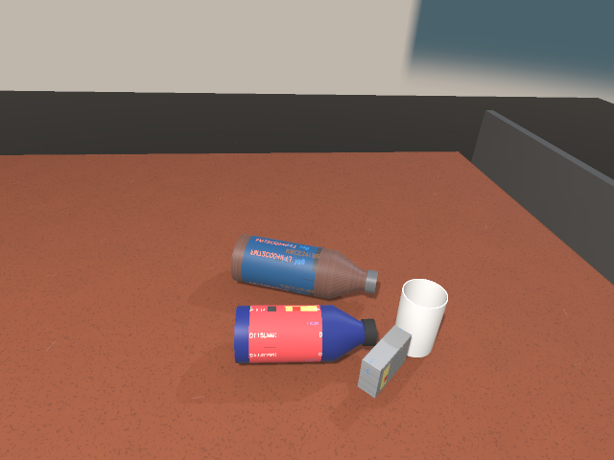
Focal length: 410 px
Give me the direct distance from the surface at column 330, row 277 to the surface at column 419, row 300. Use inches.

4

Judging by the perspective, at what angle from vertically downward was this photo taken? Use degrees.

58

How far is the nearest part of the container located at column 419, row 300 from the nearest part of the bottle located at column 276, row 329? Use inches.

1

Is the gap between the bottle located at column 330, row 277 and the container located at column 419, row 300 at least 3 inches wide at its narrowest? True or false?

False

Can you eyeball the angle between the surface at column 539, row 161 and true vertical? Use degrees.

0

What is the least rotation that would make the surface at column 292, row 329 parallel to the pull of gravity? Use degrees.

54

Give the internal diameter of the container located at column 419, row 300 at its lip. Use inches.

2

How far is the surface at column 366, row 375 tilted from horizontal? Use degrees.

90

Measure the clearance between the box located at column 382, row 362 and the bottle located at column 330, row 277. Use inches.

3

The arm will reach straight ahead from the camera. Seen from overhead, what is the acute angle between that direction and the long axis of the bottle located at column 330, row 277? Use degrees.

78

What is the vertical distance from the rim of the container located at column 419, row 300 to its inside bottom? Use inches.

3

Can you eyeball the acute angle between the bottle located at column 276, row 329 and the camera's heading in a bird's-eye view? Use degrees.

85

